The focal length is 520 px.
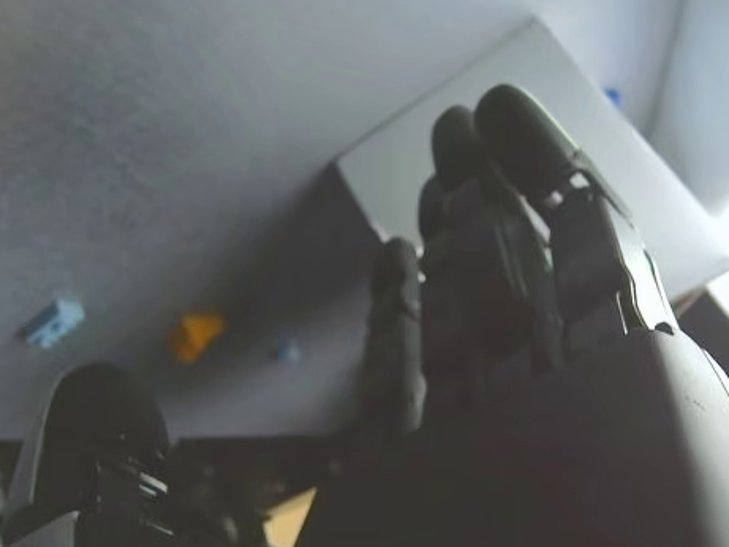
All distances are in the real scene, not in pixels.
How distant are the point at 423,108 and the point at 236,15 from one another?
11.8cm

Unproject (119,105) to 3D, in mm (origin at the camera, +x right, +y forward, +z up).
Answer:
(-101, 234, 69)

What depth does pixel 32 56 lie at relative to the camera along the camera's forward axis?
20.4cm

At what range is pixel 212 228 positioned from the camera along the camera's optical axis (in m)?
0.325

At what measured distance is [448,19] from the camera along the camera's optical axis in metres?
0.274

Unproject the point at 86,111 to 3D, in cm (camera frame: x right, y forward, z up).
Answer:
(-11.2, 23.0, 6.5)

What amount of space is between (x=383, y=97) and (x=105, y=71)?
137 mm

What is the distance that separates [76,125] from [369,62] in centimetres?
13.6

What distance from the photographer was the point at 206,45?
0.229m

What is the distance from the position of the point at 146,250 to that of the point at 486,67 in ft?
0.720

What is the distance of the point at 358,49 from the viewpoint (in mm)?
264

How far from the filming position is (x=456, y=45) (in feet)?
0.950

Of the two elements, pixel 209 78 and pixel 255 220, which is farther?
pixel 255 220

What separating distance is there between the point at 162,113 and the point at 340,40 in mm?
87

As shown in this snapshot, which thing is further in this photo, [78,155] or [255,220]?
[255,220]

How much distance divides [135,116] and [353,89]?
0.346 feet

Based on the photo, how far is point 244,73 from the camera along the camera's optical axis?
0.814 ft

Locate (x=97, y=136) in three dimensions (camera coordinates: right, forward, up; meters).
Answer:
(-0.114, 0.242, 0.058)

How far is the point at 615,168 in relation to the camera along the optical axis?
25.5cm

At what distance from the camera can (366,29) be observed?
0.257 metres
